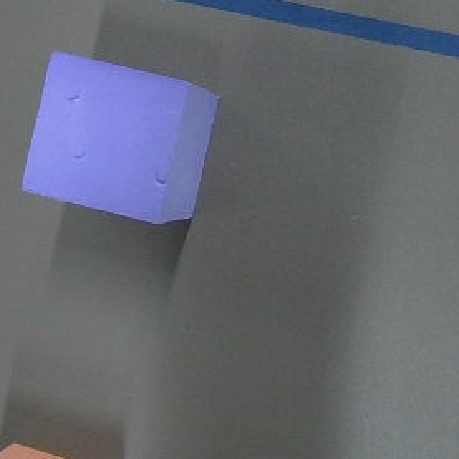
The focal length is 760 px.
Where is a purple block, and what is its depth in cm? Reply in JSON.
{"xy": [120, 141], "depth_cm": 31.5}
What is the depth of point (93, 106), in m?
0.317
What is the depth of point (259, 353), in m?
0.369
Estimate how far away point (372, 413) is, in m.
0.362
